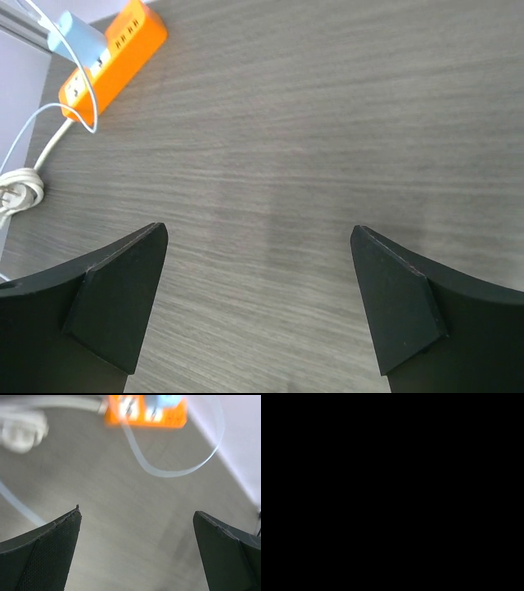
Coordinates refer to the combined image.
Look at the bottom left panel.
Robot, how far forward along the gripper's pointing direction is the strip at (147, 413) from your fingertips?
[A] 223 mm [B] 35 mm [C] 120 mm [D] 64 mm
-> [A]
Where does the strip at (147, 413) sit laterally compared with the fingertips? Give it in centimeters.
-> 1.3 cm right
